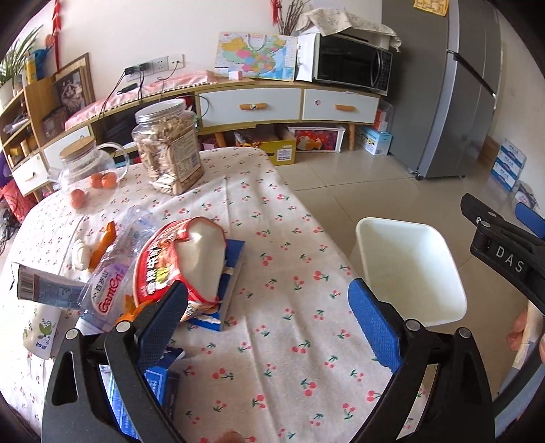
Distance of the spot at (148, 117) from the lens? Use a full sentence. The distance from the camera to the spot at (148, 117) is 9.6 in.
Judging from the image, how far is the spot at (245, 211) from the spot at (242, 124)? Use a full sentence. A straight line from the spot at (245, 211) to the spot at (242, 124) would be 29.3 in long.
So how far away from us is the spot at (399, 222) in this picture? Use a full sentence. The z-distance from the camera to the spot at (399, 222) is 14.5 in.
